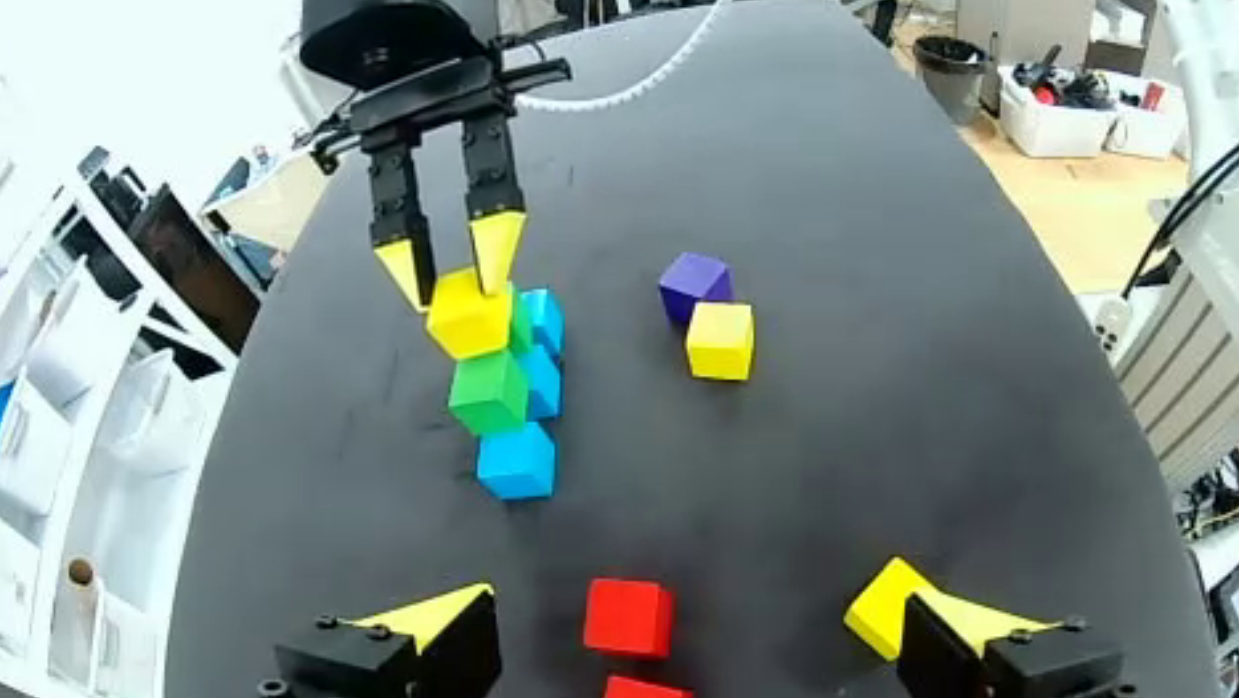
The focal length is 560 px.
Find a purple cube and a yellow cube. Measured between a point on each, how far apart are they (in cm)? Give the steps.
Purple cube: pixel (699, 279), depth ≈ 31.2 cm
Yellow cube: pixel (720, 327), depth ≈ 29.2 cm
Offset in the image plane ≈ 3.2 cm
Depth offset = 31.2 − 29.2 = 2.0 cm
Total distance = √(offset in the image plane² + depth offset²) = √(3.2² + 2.0²) = 3.8 cm
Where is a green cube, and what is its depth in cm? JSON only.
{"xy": [492, 386], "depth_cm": 25.4}
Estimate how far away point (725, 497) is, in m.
0.272
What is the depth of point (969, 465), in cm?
26.0
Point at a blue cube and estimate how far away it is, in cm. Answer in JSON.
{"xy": [516, 460], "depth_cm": 26.6}
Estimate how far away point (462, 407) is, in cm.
25.3
